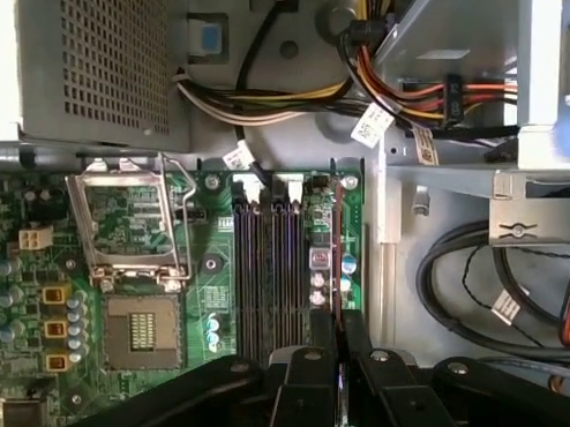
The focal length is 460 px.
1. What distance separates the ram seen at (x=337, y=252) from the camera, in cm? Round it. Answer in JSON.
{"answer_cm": 24}
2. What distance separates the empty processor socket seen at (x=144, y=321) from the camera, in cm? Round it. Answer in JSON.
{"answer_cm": 25}
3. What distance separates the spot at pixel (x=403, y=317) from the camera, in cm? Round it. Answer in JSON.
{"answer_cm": 26}
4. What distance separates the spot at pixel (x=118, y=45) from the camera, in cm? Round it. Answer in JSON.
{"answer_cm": 15}
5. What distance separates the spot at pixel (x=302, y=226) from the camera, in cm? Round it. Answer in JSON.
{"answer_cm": 24}
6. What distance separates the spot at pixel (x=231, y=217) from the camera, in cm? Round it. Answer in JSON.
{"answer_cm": 24}
